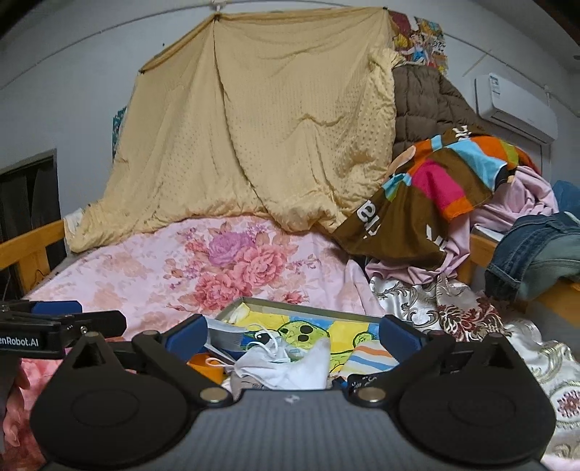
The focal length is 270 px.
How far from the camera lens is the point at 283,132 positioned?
983 millimetres

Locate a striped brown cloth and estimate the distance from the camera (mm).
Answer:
[435,188], 528 mm

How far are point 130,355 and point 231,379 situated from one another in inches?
10.94

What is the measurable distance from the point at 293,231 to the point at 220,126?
0.551 metres

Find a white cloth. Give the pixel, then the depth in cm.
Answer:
(286, 366), 32.0 cm

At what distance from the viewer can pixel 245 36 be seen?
0.961 m

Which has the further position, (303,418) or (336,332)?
(336,332)

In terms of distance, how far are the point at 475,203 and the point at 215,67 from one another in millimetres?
1141

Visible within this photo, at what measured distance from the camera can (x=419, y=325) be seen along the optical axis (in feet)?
1.386

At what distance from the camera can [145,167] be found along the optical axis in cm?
95.2

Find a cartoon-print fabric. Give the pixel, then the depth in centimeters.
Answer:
[301, 332], 48.7 centimeters

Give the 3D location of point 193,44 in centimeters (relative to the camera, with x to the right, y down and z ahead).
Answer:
(-49.0, -100.8, 95.2)

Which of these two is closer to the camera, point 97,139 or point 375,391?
point 375,391

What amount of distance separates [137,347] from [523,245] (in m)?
0.488

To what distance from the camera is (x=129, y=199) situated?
895 millimetres

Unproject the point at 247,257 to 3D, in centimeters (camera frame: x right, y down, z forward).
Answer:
(-12.7, 1.7, 72.6)

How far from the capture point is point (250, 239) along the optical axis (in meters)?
0.768

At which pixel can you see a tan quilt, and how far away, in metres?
[261,127], 0.966 metres

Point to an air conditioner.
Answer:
[515,105]

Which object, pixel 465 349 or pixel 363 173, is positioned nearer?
pixel 465 349

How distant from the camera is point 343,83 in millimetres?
951

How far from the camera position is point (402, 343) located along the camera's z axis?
0.336 ft
